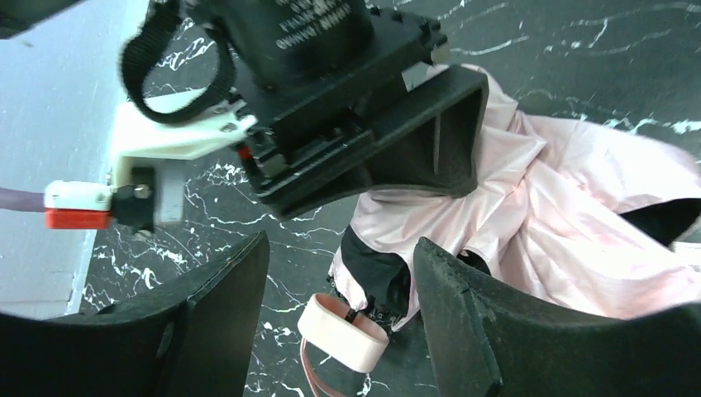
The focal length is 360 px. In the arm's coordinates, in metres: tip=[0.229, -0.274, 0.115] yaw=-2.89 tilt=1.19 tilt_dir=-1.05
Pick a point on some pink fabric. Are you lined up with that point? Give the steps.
Pink fabric: at (570, 173)
Where the gripper would land, going straight down: (395, 253)
Gap right in the picture ≈ 0.085 m
Gap up in the picture ≈ 0.036 m
Picture right, in the arm's axes = (cos(yaw), sin(yaw)) = (cos(-2.89), sin(-2.89)) = (-0.969, -0.249)
Picture up, in the arm's axes = (-sin(yaw), cos(yaw)) = (0.249, -0.969)
Move = gap right × picture right + gap up × picture up = 0.085 × (-0.969, -0.249) + 0.036 × (0.249, -0.969) = (-0.073, -0.056) m
Target = tip + move = (0.229, -0.274) + (-0.073, -0.056) = (0.156, -0.330) m
Length of the move = √((-0.073)² + (-0.056)²) = 0.092 m
Lined up (within 0.02 m)? 0.092 ≥ 0.02, so no
